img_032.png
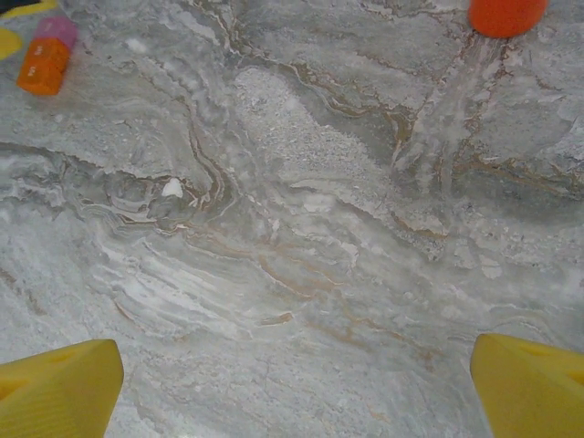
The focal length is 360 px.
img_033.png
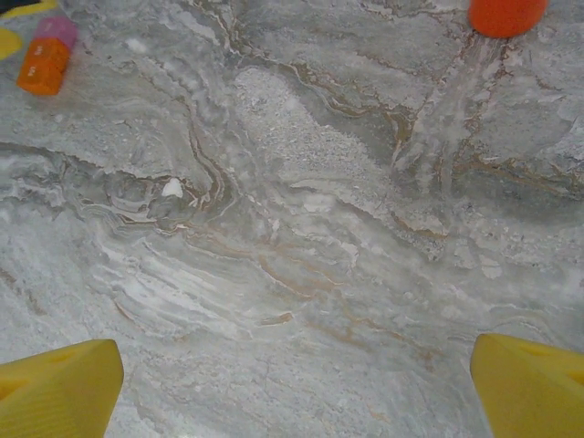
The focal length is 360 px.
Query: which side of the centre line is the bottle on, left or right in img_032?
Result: right
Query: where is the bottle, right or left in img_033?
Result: right
